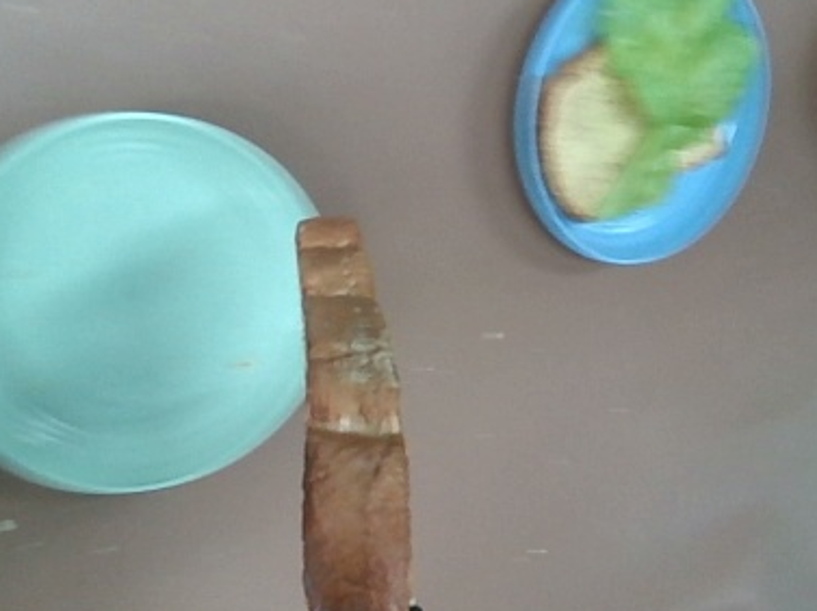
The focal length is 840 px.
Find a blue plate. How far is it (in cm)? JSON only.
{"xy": [102, 317], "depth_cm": 43.4}
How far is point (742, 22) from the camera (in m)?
0.558
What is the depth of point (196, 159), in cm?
42.6
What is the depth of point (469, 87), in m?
0.501
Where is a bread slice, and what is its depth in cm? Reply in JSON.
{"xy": [590, 115], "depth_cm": 52.3}
